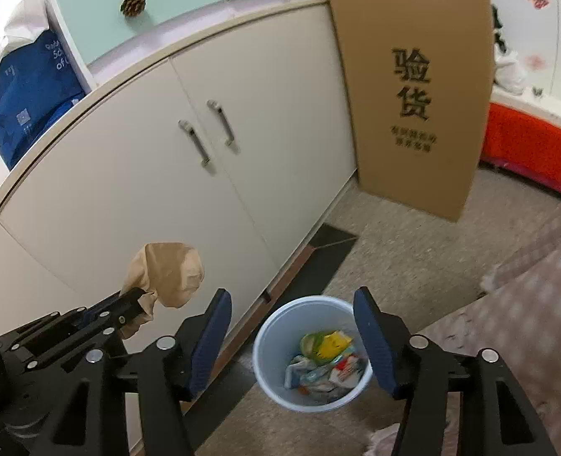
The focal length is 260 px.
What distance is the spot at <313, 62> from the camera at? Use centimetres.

Maybe 58.2 cm.

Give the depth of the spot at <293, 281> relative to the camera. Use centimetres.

Depth: 85.7 cm.

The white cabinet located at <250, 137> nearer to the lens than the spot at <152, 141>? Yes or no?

no

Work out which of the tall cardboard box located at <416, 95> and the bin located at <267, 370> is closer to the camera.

Closer: the bin

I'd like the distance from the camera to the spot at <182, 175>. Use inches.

It's roughly 17.3 in from the lens.

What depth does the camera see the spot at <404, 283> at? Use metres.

0.728 m.

